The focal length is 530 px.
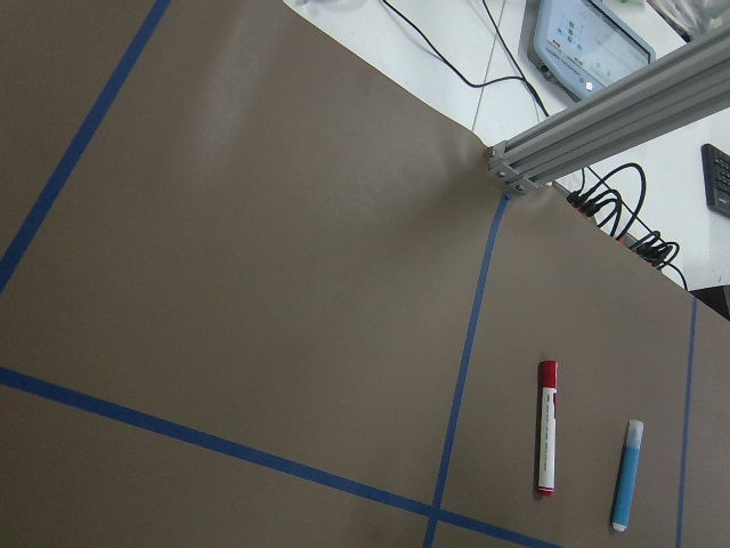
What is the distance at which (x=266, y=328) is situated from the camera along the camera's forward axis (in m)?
0.446

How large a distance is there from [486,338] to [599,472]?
0.224 metres

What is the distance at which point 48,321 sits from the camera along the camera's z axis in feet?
1.202

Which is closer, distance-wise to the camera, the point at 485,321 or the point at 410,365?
the point at 410,365

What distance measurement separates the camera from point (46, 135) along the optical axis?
387 mm

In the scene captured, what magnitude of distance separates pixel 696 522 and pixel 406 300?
53.3 centimetres

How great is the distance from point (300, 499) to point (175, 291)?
19.6cm

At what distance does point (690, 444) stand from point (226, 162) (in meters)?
0.712

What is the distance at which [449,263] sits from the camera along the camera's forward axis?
0.563 meters

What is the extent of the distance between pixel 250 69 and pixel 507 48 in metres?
0.526

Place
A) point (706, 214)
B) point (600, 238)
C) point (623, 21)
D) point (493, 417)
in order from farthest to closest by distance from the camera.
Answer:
point (706, 214) → point (623, 21) → point (600, 238) → point (493, 417)

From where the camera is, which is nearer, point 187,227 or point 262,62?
point 187,227

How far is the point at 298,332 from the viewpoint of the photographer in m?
0.460

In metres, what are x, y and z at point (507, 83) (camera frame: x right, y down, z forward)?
(0.224, -0.303, 0.834)

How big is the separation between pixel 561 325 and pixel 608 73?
0.553 m

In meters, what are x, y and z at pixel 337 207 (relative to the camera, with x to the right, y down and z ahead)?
(-0.027, -0.066, 0.505)

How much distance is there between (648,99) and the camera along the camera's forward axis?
46.9 centimetres

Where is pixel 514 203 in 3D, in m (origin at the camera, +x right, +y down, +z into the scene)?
(0.179, -0.086, 0.631)

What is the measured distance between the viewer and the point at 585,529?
0.593m

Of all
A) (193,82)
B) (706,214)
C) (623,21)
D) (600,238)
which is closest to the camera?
(193,82)

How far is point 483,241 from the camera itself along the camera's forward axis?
595mm

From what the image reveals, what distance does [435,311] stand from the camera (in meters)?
0.542

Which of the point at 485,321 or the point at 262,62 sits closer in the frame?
the point at 262,62
